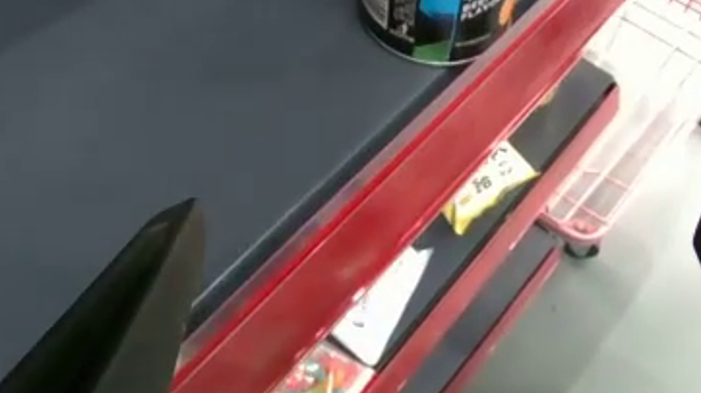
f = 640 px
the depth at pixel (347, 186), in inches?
It's 9.2 inches away.
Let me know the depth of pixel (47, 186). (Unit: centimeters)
The depth is 23.3 centimeters.
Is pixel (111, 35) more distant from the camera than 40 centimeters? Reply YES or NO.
NO
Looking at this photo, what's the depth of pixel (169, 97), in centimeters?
25.5 centimeters.
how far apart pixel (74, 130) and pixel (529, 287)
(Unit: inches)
They're about 38.6 inches apart.
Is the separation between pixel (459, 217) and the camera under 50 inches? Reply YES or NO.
YES
